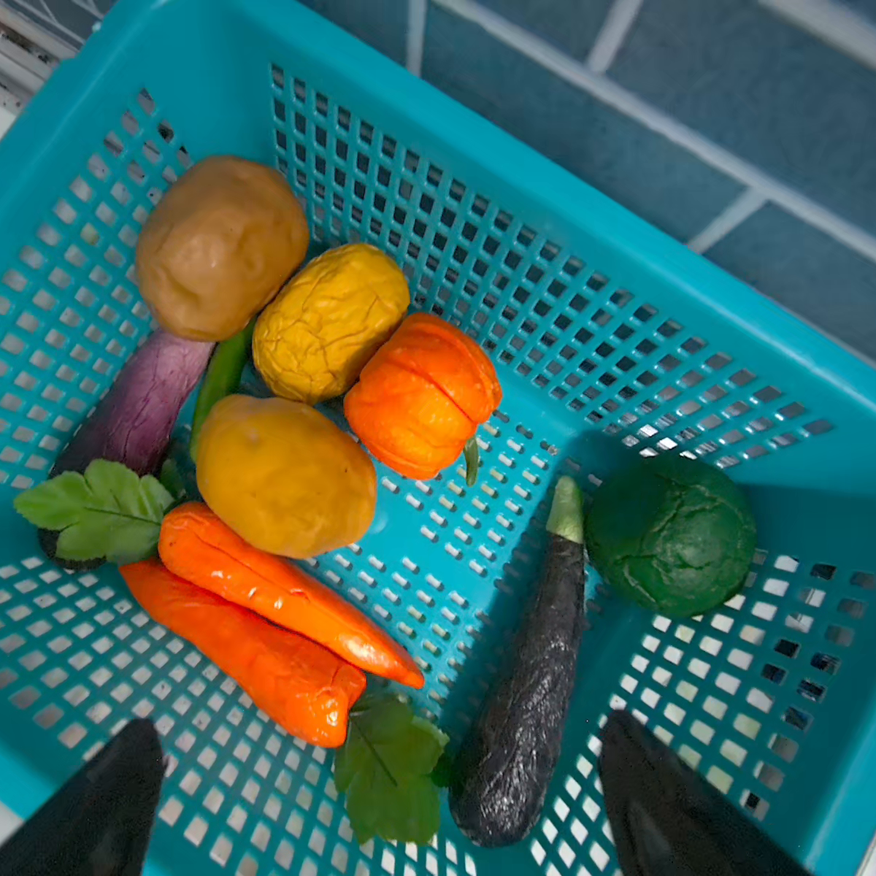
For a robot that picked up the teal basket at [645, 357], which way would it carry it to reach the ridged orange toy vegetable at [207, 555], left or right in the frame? left
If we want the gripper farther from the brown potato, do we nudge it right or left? right
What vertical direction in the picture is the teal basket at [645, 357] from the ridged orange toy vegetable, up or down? up
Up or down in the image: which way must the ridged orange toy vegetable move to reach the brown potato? up
